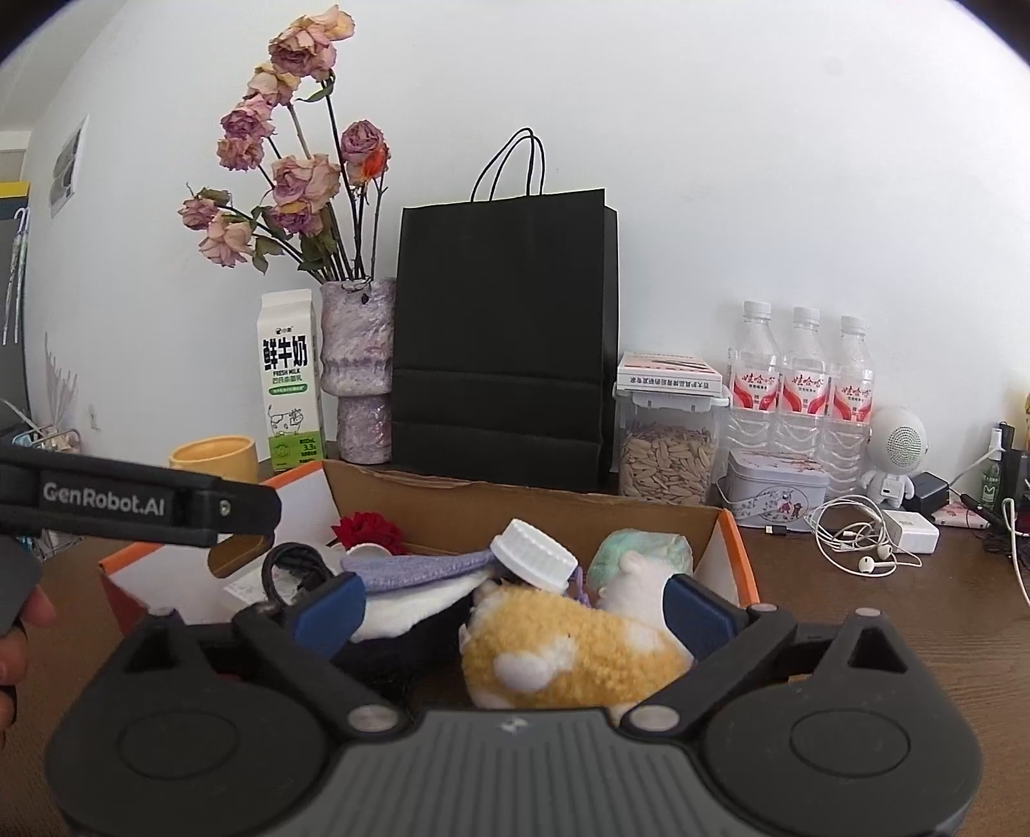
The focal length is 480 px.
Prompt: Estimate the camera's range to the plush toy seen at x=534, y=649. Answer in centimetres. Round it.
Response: Maybe 17 centimetres.

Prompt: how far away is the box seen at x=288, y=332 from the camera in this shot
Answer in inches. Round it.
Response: It's roughly 21 inches from the lens.

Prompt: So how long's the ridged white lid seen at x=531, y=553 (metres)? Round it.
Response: around 0.04 metres

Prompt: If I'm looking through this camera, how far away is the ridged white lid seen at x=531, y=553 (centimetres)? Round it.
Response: The camera is 21 centimetres from the ridged white lid seen at x=531, y=553.

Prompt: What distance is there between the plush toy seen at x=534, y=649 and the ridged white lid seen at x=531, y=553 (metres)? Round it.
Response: Around 0.05 metres.

